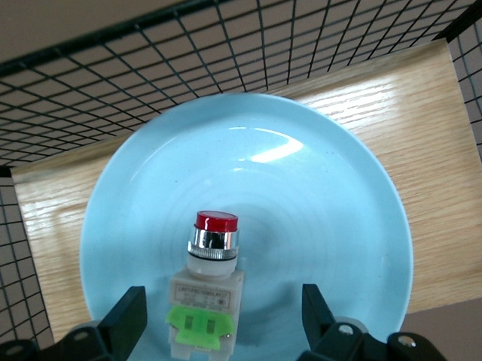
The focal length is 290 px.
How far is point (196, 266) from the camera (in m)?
0.15
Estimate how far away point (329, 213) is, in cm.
17.0
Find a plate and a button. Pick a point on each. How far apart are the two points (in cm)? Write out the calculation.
Plate: pixel (316, 195), depth ≈ 17.0 cm
Button: pixel (211, 289), depth ≈ 15.0 cm
Offset across the image ≈ 7.6 cm
Depth offset = 17.0 - 15.0 = 2.0 cm
Distance = √(offset across the image² + depth offset²) = √(7.6² + 2.0²) = 7.9 cm
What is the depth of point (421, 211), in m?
0.17
